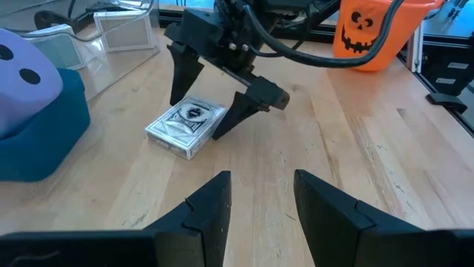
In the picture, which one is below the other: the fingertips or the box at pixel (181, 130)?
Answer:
the fingertips
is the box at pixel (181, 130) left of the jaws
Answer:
yep
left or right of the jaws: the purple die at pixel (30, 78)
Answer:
left
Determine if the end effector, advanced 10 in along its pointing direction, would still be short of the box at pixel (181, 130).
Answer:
nope
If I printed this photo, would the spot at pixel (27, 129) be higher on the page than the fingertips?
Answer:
yep
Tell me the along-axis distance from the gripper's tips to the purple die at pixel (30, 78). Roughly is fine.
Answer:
5 in
